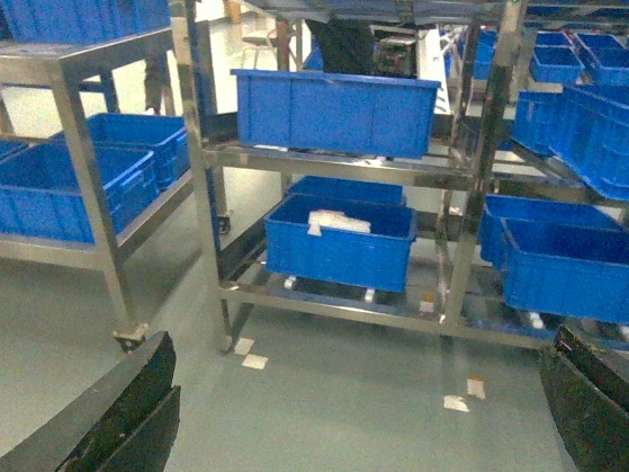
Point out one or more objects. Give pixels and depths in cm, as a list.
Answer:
- shelf [483,178]: 95.3 cm

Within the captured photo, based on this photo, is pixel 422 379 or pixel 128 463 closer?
pixel 128 463

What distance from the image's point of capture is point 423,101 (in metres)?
0.99

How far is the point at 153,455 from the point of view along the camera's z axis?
0.302 feet

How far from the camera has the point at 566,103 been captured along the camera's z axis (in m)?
1.07

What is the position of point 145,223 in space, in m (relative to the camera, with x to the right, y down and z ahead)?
(-0.511, -0.038, 1.393)

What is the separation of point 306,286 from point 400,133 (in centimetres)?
61.1

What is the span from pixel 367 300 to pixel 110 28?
101.4cm

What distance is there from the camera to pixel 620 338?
120.8cm

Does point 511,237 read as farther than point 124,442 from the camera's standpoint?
Yes

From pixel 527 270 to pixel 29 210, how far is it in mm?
1364

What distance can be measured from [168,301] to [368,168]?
1.02m

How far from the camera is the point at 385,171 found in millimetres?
1000

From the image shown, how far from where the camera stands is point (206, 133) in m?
1.12

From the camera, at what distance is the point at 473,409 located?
127.0 cm

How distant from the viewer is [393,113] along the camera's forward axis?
39.73 inches

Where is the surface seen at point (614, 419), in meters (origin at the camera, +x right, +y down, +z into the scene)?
(0.054, 0.033, 0.080)

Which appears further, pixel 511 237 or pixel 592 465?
pixel 511 237
